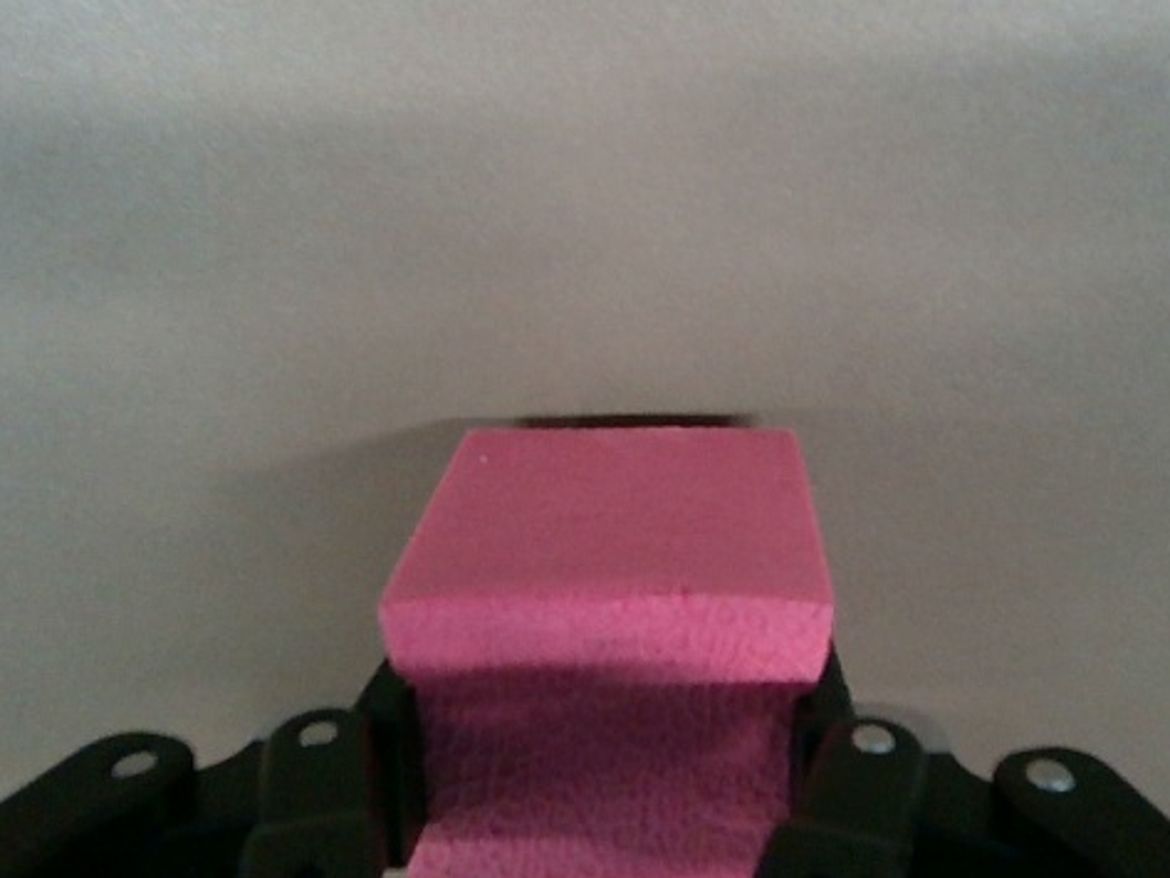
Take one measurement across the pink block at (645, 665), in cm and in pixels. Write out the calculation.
Physical size ~ 5.8 cm
Endpoints: (397, 665), (822, 665)
Apparent size = 822 - 397 = 425 px
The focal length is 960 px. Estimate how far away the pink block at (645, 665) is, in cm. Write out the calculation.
Distance from the camera = focal length * physical size / apparent size = 960 * 5.8 / 425 = 13.1 cm
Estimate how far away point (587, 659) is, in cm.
13.0
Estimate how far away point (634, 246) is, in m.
0.178
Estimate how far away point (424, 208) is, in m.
0.175
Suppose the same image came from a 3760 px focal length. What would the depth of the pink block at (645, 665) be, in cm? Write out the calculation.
Distance from the camera = focal length * physical size / apparent size = 3760 * 5.8 / 425 = 51.3 cm
